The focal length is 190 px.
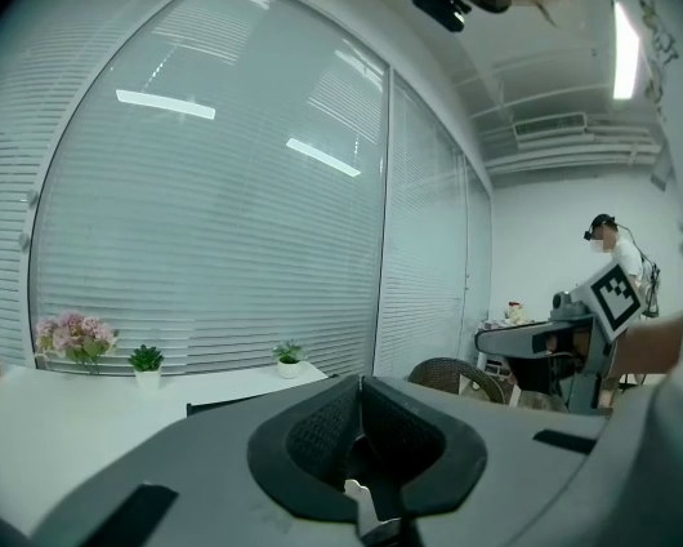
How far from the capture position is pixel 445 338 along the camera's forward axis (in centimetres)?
121.6

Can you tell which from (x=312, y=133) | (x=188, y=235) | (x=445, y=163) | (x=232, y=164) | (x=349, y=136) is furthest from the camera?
(x=445, y=163)

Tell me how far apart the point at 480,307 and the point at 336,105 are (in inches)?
85.39

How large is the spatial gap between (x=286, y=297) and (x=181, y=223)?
1.082 ft

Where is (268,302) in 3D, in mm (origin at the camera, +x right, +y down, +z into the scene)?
(-200, 78, 515)

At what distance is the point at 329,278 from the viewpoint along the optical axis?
63.4cm

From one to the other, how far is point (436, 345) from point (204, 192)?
1.359 m

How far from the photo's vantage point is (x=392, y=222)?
2.709 feet

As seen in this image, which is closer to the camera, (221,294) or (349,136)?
(221,294)

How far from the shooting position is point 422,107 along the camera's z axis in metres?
1.087

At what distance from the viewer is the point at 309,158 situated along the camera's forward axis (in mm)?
582

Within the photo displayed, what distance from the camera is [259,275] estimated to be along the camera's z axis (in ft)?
1.639

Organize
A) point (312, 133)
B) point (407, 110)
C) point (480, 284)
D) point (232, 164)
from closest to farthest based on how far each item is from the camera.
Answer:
point (232, 164), point (312, 133), point (407, 110), point (480, 284)

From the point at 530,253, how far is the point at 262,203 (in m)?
2.913

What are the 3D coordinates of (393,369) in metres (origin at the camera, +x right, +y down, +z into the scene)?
(0.249, 0.464, 0.851)

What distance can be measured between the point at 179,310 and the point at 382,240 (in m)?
0.716

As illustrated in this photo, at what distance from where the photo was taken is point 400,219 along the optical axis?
862 mm

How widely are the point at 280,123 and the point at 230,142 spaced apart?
0.579 ft

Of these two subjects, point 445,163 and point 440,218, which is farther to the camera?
point 445,163

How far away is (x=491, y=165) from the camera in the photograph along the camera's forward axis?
2.108m

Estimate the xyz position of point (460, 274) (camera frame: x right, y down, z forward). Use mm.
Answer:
(931, -2, 1364)

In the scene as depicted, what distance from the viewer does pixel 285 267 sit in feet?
1.787
